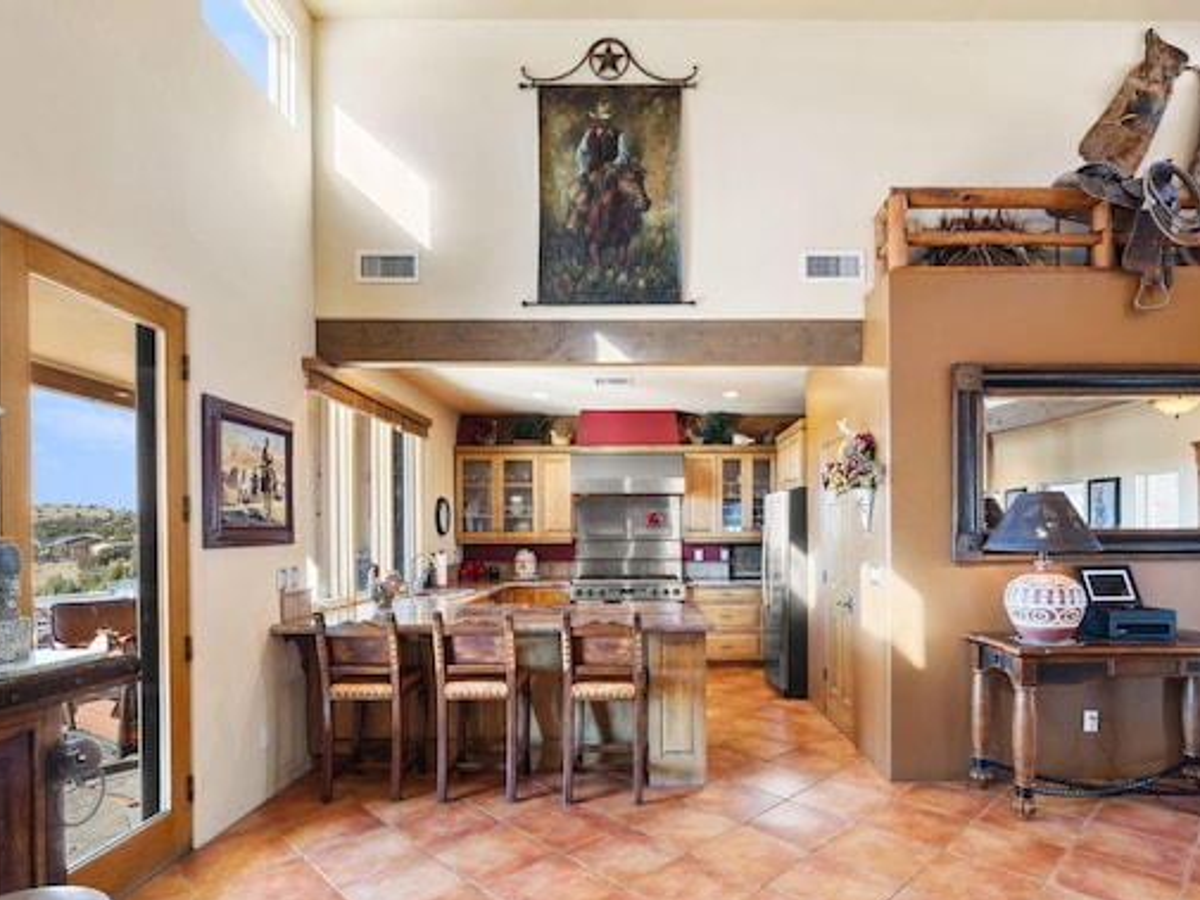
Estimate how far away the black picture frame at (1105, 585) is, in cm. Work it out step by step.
Edge pixels: (1077, 568), (1141, 604)
Real size ≈ 38.4 cm
Apparent size = √((1141 - 1077)² + (604 - 568)²) = 73 px
Focal length ≈ 660 px
Distance from the camera = focal length × real size / apparent size = 660 × 38.4 / 73 = 347.2 cm
